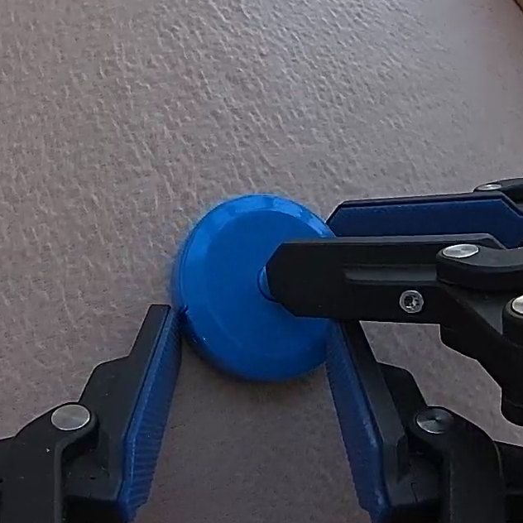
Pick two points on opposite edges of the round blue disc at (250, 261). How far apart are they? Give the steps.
Physical size ≈ 4.7 cm
Edge pixels: (249, 195), (254, 379)
Size in pixels = sqrt((254 - 249)^2 + (379 - 195)^2) = 184 px
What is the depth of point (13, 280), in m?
0.119
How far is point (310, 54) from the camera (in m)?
0.188
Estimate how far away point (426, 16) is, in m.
0.229
